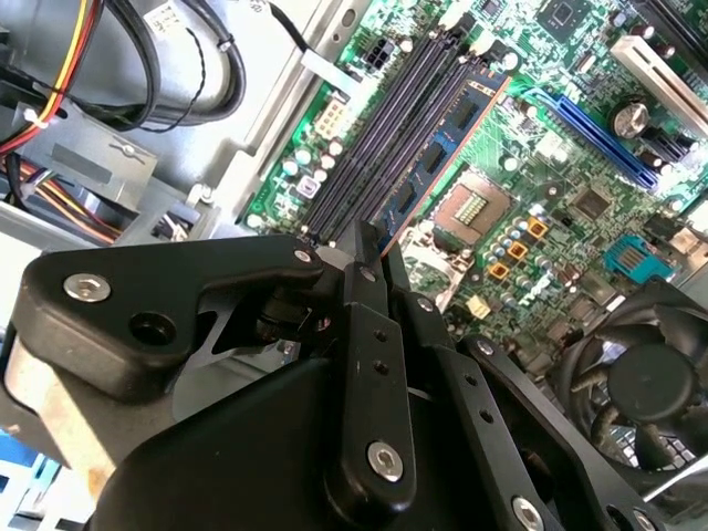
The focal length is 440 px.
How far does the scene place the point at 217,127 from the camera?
255 mm

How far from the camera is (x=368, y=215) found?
269mm

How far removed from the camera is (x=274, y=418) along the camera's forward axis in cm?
7.1

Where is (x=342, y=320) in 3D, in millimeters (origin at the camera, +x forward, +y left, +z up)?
(100, 2, -13)

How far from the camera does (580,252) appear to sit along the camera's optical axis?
301 millimetres

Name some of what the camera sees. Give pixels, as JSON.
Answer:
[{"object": "ram", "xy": [443, 155]}]

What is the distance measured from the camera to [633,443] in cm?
22.1

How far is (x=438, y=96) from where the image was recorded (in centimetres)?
23.9

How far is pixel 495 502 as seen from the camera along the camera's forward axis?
0.065 metres

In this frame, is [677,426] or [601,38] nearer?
[677,426]

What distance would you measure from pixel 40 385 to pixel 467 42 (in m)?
0.230

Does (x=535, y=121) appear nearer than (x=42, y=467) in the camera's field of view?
No

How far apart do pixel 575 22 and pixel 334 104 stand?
13.5 centimetres

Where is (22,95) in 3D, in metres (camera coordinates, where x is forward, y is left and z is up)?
(0.191, 0.146, 0.075)

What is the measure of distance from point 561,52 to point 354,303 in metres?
0.215

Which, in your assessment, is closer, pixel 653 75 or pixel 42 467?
pixel 42 467

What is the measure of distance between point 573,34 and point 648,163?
0.092 meters

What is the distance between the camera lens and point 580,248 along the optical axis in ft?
0.979
